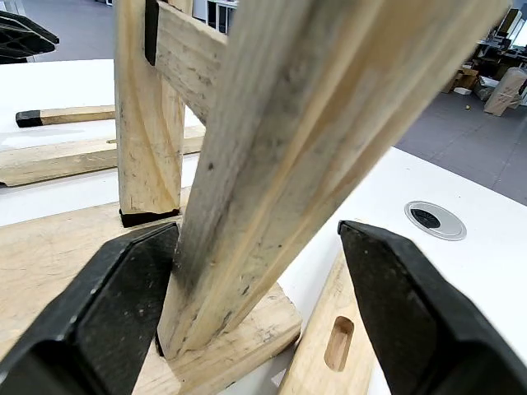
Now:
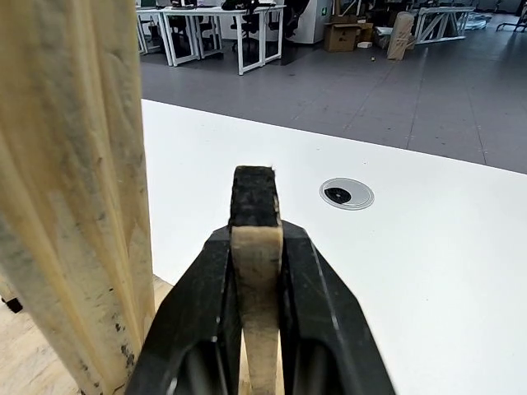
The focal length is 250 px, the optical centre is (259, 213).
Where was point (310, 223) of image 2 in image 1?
hidden
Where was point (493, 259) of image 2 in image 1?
out of view
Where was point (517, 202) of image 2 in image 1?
out of view
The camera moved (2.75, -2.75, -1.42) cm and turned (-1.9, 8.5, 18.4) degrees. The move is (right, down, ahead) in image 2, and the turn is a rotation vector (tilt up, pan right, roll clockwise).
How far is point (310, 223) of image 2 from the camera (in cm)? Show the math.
In image 1: hidden, so can't triangulate
Depth ≈ 26.7 cm
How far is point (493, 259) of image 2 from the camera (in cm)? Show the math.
In image 1: out of view, so can't triangulate
Depth ≈ 22.8 cm
